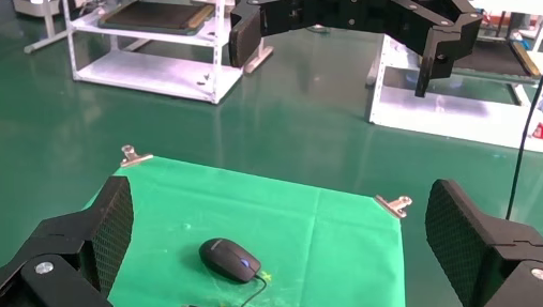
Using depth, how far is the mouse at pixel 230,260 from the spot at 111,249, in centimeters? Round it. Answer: That's roughly 56 cm.
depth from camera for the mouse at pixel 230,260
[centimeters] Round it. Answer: About 68 cm.
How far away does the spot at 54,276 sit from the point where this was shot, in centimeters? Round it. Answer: 10 cm or so.
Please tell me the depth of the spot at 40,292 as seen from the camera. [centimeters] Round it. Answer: It's 9 cm away.
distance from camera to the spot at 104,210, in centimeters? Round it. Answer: 13 cm, roughly.
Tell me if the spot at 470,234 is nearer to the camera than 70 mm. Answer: No.
